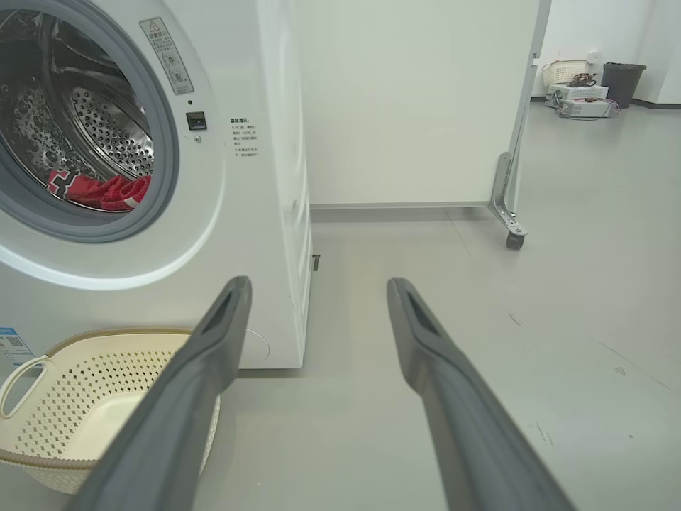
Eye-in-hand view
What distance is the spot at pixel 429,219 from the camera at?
1.143 m
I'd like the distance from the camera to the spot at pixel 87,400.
0.521 m
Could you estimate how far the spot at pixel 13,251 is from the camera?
0.469 m
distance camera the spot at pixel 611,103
2.304 m
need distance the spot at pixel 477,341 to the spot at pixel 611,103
2.398 m
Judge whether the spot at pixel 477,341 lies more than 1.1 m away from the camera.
Nope
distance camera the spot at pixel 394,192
1.057 m
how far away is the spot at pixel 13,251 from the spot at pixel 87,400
0.265 m
